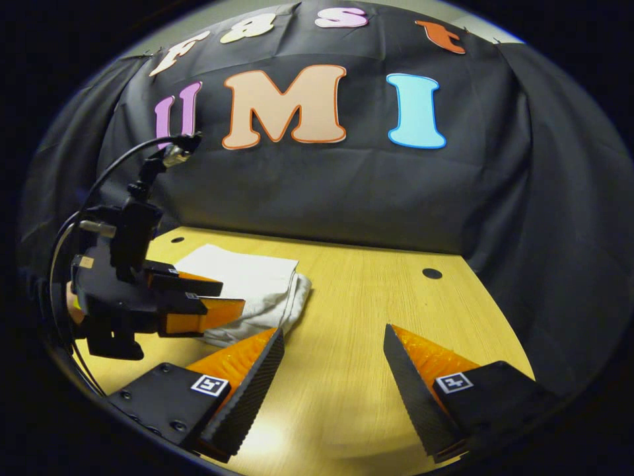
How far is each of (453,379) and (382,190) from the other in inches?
20.54

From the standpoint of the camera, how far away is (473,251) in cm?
52.2

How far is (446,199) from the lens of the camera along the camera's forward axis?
48.0 cm

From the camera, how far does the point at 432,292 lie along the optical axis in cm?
39.7

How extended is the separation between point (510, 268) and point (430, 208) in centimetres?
34.0

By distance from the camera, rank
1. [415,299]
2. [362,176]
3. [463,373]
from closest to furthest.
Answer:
1. [463,373]
2. [415,299]
3. [362,176]

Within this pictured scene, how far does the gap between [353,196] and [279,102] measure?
37.1cm

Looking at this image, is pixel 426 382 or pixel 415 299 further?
pixel 415 299

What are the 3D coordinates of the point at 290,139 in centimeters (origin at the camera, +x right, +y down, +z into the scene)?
(-7.5, -30.2, 51.3)

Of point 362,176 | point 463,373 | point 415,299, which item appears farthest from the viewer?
point 362,176

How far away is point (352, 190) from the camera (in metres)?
0.54

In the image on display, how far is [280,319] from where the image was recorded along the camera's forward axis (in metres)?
0.30

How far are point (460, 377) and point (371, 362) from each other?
232 millimetres

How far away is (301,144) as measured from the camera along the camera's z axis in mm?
515

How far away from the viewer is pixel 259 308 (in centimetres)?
32.0

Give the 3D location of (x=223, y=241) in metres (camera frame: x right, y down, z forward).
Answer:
(-0.314, 0.012, 0.661)

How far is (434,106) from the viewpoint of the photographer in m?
0.38

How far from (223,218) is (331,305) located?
51.1 centimetres

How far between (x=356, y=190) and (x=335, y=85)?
34.4 cm

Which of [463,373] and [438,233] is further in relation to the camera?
[438,233]

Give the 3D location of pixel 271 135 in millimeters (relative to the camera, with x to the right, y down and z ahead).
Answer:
(-133, -321, 517)

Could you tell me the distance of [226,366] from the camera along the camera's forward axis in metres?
0.09

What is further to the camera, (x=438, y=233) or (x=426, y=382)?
(x=438, y=233)
